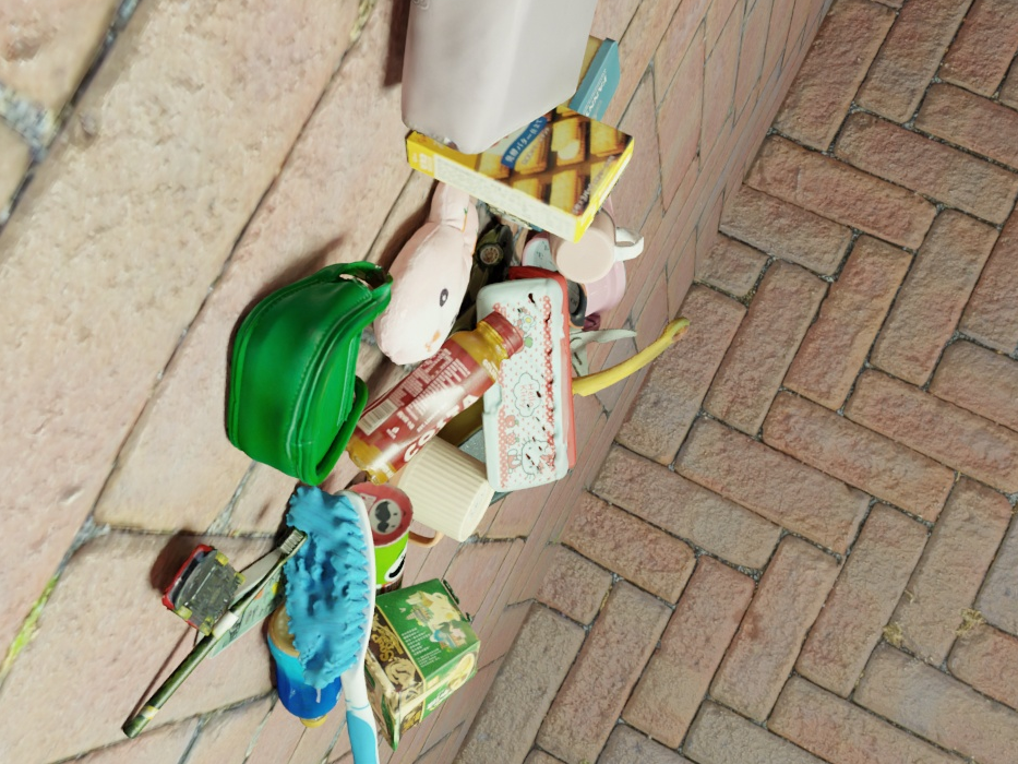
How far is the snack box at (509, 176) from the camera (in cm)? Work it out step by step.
Opposite edges: (407, 133), (591, 223)
True size ≈ 14.6 cm
Size in pixels = sqrt((591 - 407)^2 + (223 - 133)^2) = 205 px
Focal length ≈ 1000 px
Distance = focal length * true size / size in pixels = 1000 * 14.6 / 205 = 71.2 cm
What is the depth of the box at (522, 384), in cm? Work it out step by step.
Opposite edges: (521, 279), (532, 488)
True size ≈ 19.6 cm
Size in pixels = sqrt((532 - 521)^2 + (488 - 279)^2) = 209 px
Distance = focal length * true size / size in pixels = 1000 * 19.6 / 209 = 93.8 cm
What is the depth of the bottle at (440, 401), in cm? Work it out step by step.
Opposite edges: (354, 465), (511, 323)
True size ≈ 17.8 cm
Size in pixels = sqrt((511 - 354)^2 + (465 - 323)^2) = 212 px
Distance = focal length * true size / size in pixels = 1000 * 17.8 / 212 = 84.0 cm
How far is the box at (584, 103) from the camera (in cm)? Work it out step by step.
Opposite edges: (618, 42), (512, 223)
True size ≈ 18.7 cm
Size in pixels = sqrt((618 - 512)^2 + (223 - 42)^2) = 210 px
Distance = focal length * true size / size in pixels = 1000 * 18.7 / 210 = 89.0 cm
